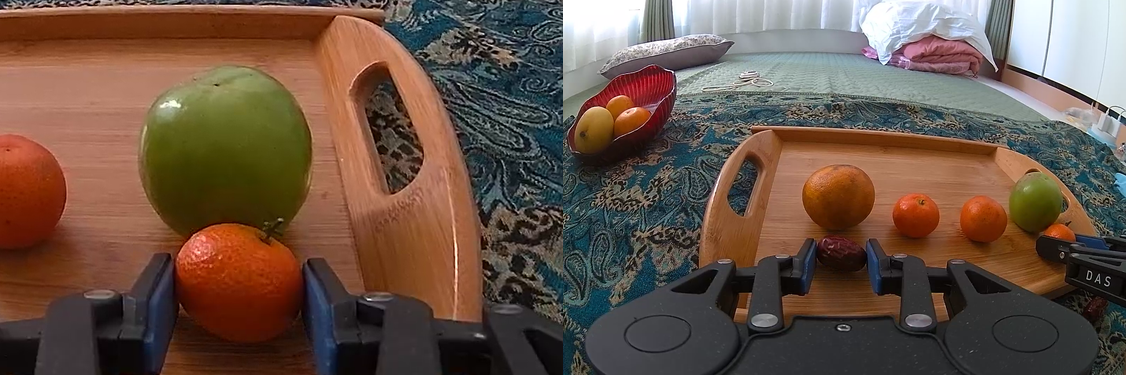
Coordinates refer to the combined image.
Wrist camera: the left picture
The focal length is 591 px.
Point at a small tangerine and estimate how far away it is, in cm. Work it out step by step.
Location: (239, 282)
Edges: (238, 223), (238, 342)
Size in pixels = 342 - 223 = 119 px
Real size ≈ 2.8 cm
Depth = focal length * real size / size in pixels = 591 * 2.8 / 119 = 13.9 cm
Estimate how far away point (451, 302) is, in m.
0.147
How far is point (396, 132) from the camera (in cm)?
26.7
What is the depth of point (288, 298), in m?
0.130
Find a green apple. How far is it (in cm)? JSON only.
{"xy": [225, 148], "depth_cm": 17.5}
